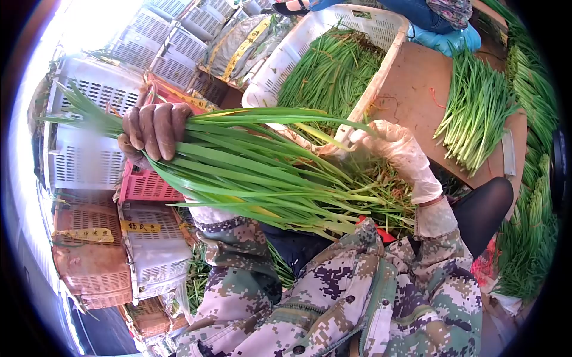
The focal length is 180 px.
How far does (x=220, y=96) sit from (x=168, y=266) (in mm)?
1295

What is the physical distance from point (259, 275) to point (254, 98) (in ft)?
2.19

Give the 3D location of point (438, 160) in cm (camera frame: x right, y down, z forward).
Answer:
(41.4, -3.5, 36.9)

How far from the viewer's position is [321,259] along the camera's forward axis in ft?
1.31

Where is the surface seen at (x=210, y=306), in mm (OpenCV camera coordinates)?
(-108, 190, 194)

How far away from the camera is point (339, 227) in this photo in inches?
10.97

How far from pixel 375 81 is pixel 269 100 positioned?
0.48 m

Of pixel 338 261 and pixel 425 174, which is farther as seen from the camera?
pixel 338 261

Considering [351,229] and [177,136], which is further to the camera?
[351,229]

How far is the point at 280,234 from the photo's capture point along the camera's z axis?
421mm

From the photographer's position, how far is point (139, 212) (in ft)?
2.22

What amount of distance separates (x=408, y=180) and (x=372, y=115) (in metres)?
0.32

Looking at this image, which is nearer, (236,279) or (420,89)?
(236,279)

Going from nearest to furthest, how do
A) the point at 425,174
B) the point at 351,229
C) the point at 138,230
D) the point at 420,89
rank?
the point at 425,174
the point at 351,229
the point at 420,89
the point at 138,230

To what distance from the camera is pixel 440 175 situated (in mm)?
491

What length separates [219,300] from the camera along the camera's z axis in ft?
0.66

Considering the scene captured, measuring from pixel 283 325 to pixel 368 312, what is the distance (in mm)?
111

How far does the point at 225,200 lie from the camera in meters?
0.20

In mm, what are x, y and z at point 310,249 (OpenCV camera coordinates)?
(59, 185, 418)

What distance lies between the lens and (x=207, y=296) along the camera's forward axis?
20.8 centimetres

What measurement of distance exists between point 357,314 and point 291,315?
0.09 metres

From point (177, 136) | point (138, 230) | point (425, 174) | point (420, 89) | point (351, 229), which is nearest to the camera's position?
point (177, 136)

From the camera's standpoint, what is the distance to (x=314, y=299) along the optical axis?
21.8cm
